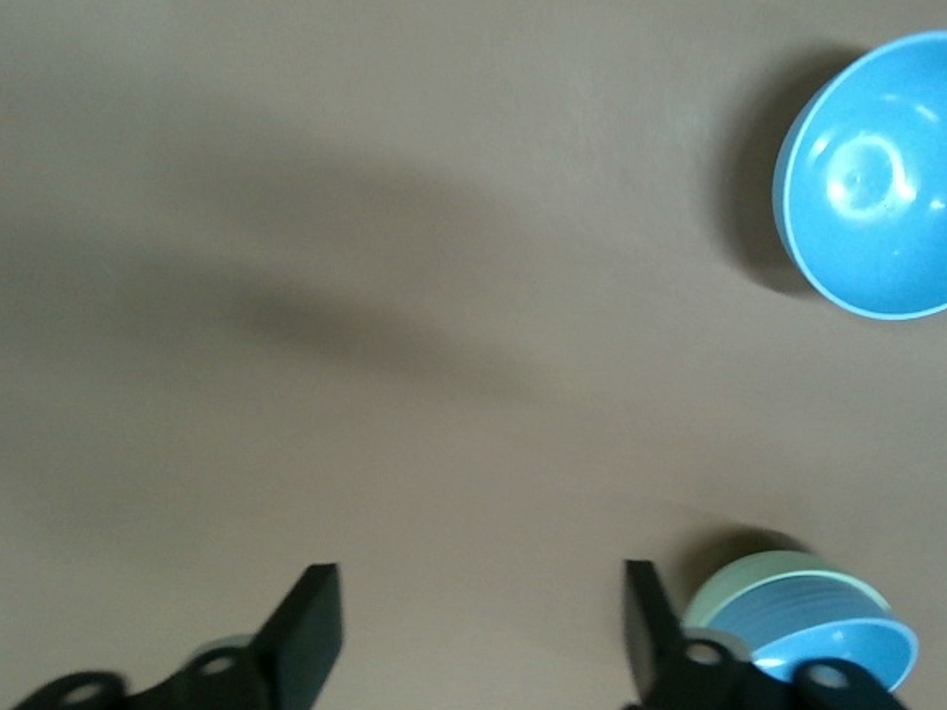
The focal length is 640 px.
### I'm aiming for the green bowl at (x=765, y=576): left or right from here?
Right.

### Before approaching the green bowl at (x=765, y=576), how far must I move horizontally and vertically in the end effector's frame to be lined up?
6 inches right, 4 inches down.

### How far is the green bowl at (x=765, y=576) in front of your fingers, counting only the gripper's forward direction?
8 inches.

